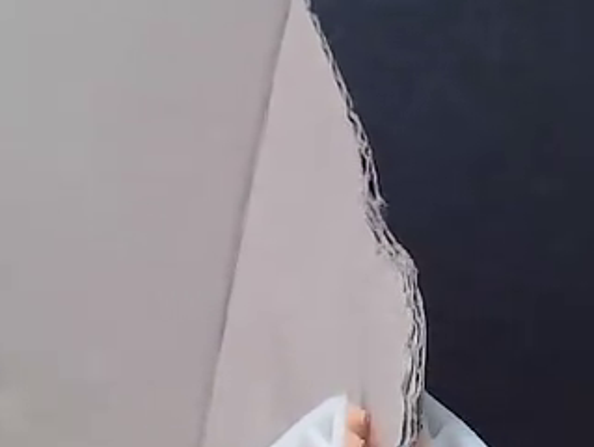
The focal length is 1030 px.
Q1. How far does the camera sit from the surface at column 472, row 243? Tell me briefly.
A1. The depth is 12in.

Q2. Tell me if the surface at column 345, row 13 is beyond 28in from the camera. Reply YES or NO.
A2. NO.

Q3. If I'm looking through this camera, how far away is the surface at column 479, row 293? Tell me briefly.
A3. The surface at column 479, row 293 sits about 12in away.

